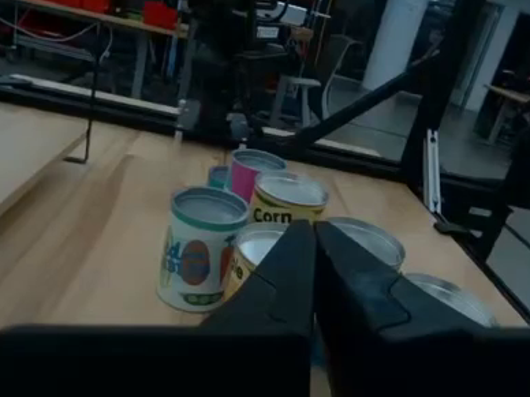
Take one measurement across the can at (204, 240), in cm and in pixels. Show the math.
Real size ≈ 10.0 cm
Endpoints: (192, 311), (213, 189)
Apparent size = √((213 − 192)² + (311 − 189)²) = 124 px
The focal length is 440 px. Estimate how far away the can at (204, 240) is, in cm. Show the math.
Distance = focal length × real size ÷ apparent size = 440 × 10.0 ÷ 124 = 35.5 cm
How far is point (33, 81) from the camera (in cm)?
80.3
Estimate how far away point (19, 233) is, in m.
0.39
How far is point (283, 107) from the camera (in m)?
2.99
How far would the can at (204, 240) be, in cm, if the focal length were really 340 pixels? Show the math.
Distance = focal length × real size ÷ apparent size = 340 × 10.0 ÷ 124 = 27.4 cm
